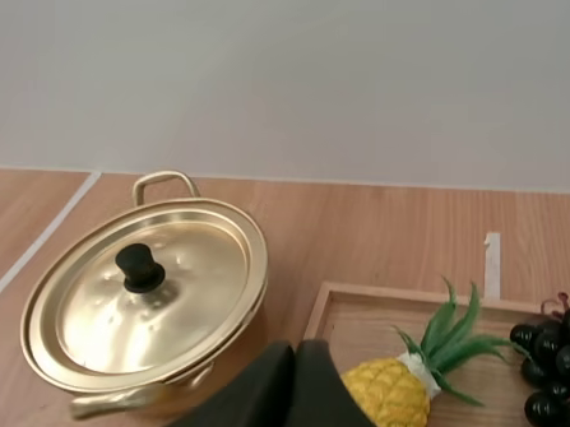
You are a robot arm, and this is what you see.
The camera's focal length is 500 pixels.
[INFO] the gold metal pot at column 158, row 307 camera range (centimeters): 32.3
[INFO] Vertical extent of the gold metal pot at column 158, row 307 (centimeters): 10.1
